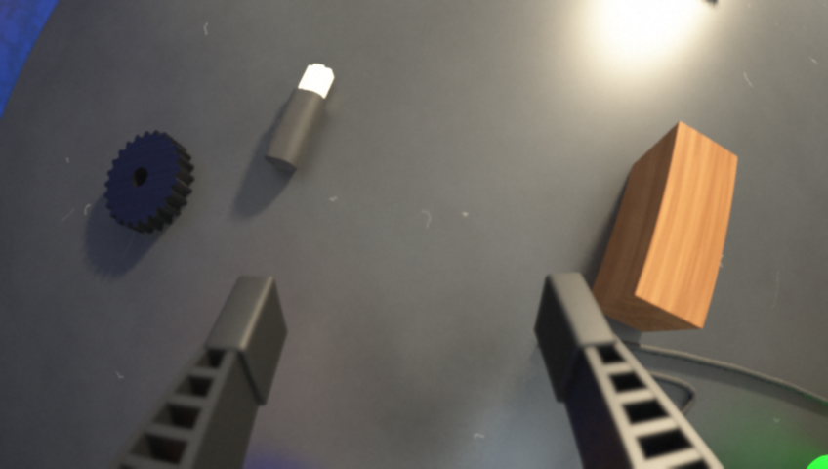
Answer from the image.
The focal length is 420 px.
Aiming the tool tip at the block near column 669, row 234 without moving forward requires 8.9 cm right and 0.1 cm up.
Relative to the end effector, the gear near column 158, row 187 falls on the left.
Of point column 792, row 28 and point column 310, row 296, the manipulator's fingertips sit nearer to point column 310, row 296.
The distance from the fingertips to point column 350, row 303 is 7.7 cm.
